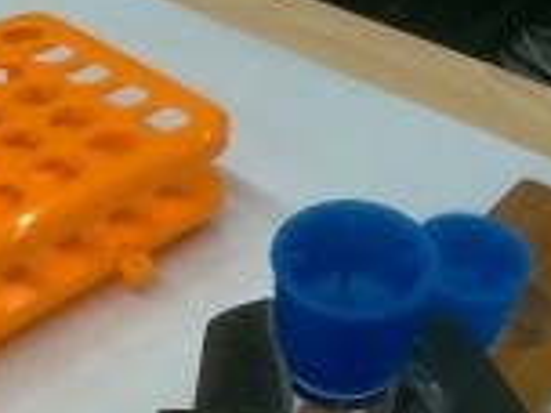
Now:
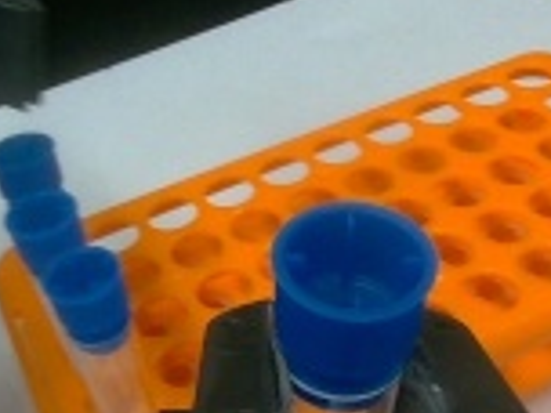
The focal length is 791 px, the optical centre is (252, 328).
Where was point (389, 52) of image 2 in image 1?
out of view
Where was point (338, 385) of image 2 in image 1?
on the gripper
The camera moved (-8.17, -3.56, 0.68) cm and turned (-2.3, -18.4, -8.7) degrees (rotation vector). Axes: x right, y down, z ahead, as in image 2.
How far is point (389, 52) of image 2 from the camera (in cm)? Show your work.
Match in image 1: out of view, so can't triangulate
Depth ≈ 43.4 cm
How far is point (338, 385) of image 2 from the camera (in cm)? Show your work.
Match in image 1: it moves with the camera, so can't triangulate
Depth ≈ 7.3 cm
